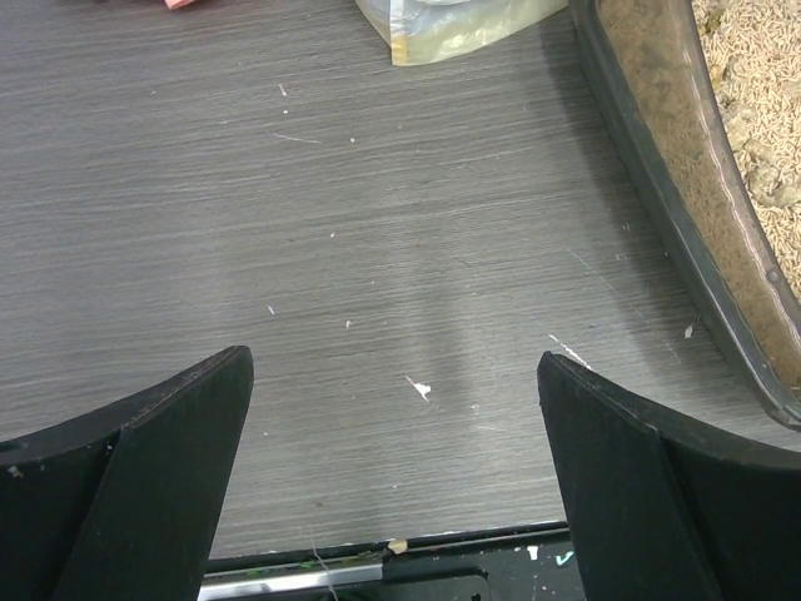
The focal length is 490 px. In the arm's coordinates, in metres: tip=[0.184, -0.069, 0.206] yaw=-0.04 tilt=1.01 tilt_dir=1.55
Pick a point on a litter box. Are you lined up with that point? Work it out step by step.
Litter box: pixel (643, 63)
Where the gripper would land if it went straight down: (405, 361)
Error right in the picture ≈ 0.137 m
Error up in the picture ≈ 0.171 m
Picture right, in the arm's axes = (cos(yaw), sin(yaw)) = (cos(-0.04), sin(-0.04)) = (0.999, -0.040)
Picture up, in the arm's axes = (-sin(yaw), cos(yaw)) = (0.040, 0.999)
Move = error right × picture right + error up × picture up = 0.137 × (0.999, -0.040) + 0.171 × (0.040, 0.999) = (0.144, 0.165) m
New position = tip + move = (0.184, -0.069) + (0.144, 0.165) = (0.328, 0.096) m
Length of the move = √(0.144² + 0.165²) = 0.219 m
Lined up (within 0.02 m)? 0.219 ≥ 0.02, so no
